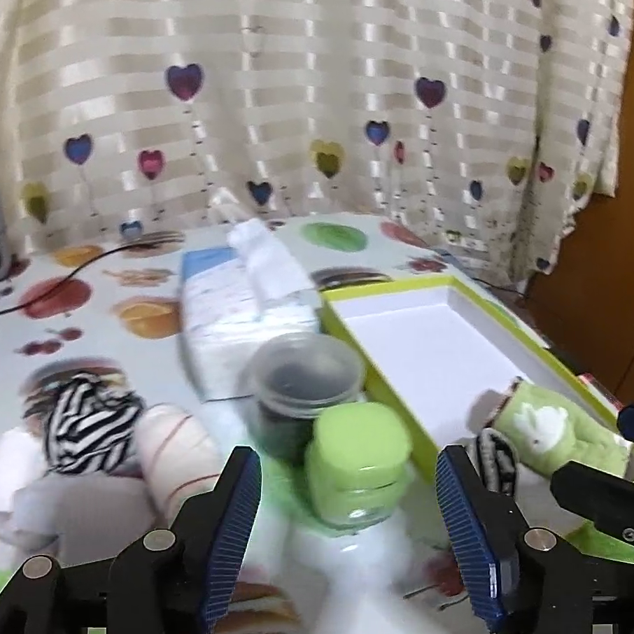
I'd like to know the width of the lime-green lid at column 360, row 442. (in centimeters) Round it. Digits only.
5

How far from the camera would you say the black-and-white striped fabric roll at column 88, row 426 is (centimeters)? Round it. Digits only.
23

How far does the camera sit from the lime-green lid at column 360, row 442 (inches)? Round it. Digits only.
8

